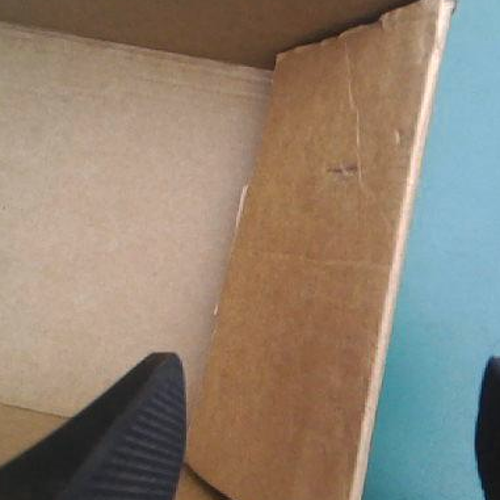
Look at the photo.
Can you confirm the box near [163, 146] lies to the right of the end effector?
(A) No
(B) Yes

A

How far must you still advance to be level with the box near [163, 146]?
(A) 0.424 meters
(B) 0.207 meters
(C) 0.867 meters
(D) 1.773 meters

B

